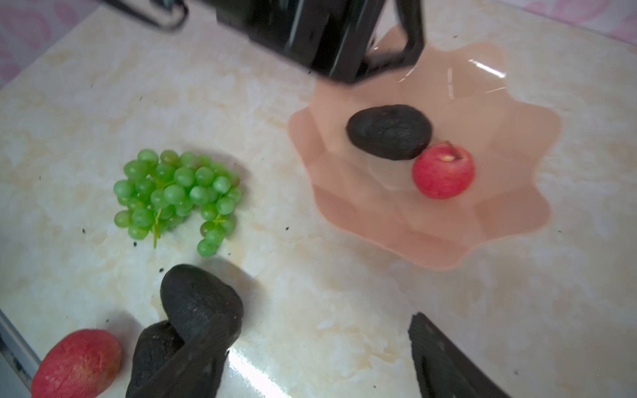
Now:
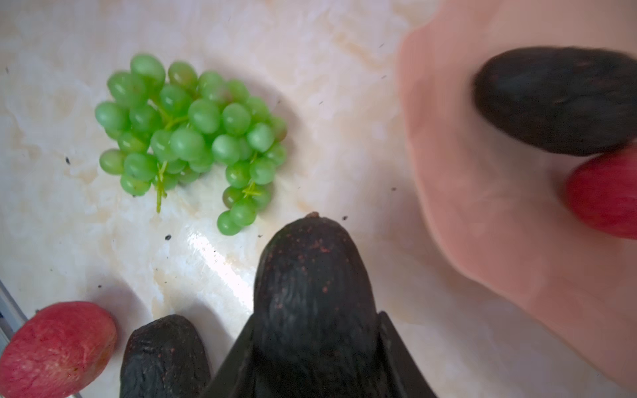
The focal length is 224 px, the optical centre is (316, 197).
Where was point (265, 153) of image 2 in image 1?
[226, 194]
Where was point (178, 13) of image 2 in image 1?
[164, 122]
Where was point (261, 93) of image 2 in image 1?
[223, 160]
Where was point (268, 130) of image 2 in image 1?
[226, 179]
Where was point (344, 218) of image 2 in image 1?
[287, 228]
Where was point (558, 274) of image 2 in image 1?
[415, 229]
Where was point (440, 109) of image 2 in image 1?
[330, 149]
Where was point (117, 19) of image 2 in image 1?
[122, 132]
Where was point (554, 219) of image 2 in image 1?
[414, 199]
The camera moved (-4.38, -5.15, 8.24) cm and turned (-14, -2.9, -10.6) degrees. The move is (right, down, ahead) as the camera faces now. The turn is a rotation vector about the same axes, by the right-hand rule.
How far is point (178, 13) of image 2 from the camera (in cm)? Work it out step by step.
In image 1: (164, 122)
Lens distortion: small, but non-square pixels can throw off triangulation
Depth by eye ≈ 21.1 cm
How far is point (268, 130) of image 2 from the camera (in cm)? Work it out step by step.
In image 1: (226, 179)
Lens distortion: small
Corrected for the turn = (226, 179) rotated by (14, 2.9, 10.6) degrees = (244, 107)
Shift in x = 244 - 268 = -24 px
Pixels from centre = 244 - 316 = -72 px
Depth = (focal length · move right - pixels from centre · move ahead) / shift = (224 · (-4.38) - (-72) · 8.24) / (-24) = (-981.12 - (-593.28)) / (-24) = -387.84 / (-24) = 16.2 cm
